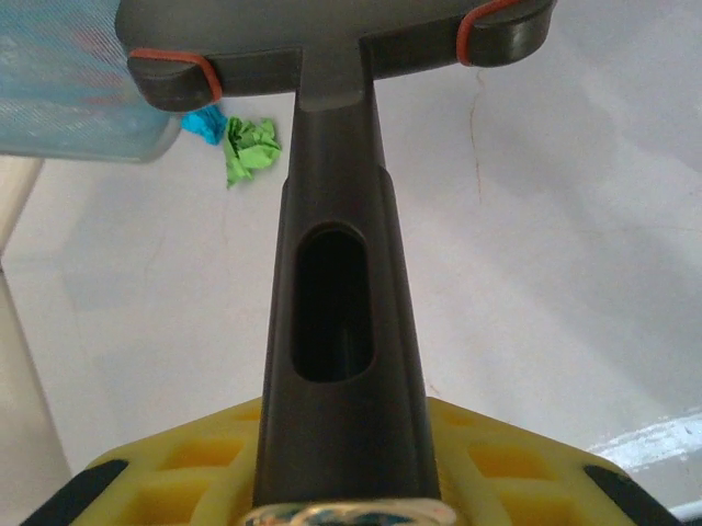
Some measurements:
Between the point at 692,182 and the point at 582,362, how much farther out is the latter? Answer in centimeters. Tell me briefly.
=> Roughly 3.6 centimeters.
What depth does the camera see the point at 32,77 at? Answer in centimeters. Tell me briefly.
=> Roughly 34.1 centimeters.
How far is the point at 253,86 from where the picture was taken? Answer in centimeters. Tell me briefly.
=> Maybe 12.6 centimeters.
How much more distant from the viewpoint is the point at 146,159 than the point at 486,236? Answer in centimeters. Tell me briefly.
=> About 20.4 centimeters further away.
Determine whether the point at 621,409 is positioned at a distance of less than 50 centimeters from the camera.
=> Yes.
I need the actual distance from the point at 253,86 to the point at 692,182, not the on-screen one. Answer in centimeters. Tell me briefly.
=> ~24.1 centimeters
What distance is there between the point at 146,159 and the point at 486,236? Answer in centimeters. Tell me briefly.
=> About 40.3 centimeters, straight-line.
